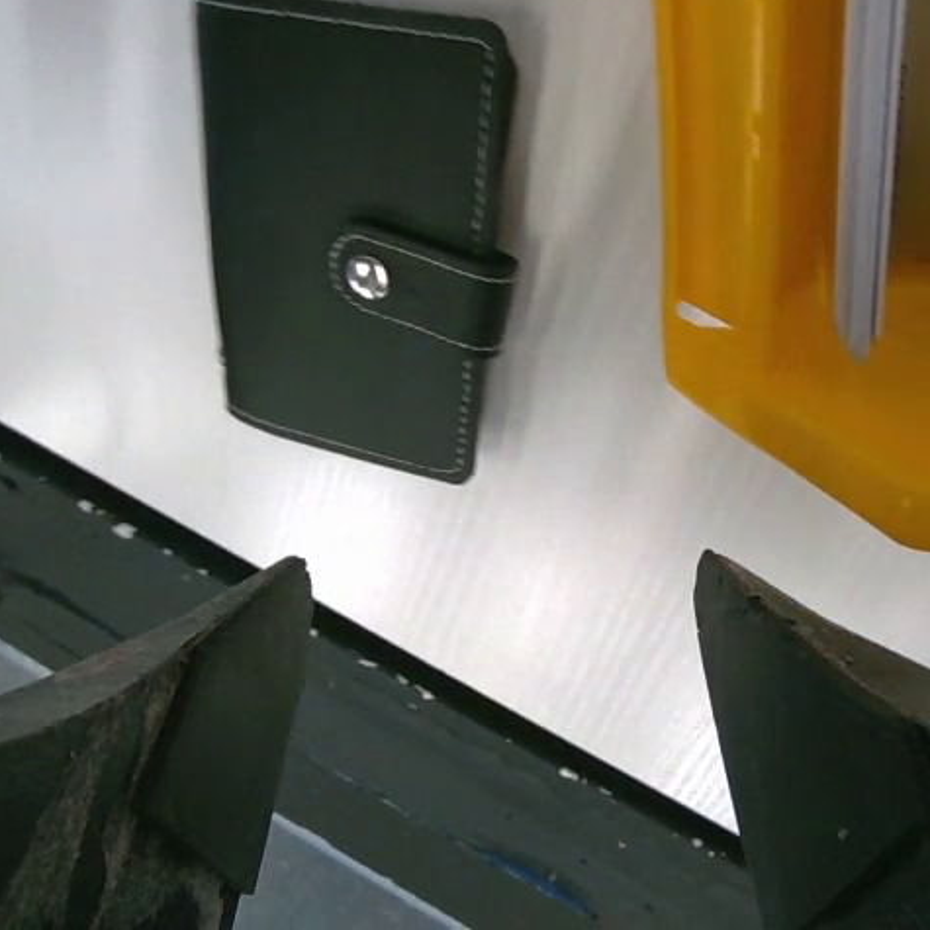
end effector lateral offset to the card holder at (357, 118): Left 1.2 inches
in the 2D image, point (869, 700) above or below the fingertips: Below
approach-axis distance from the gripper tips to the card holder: 3.1 inches
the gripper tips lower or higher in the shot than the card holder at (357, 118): Lower
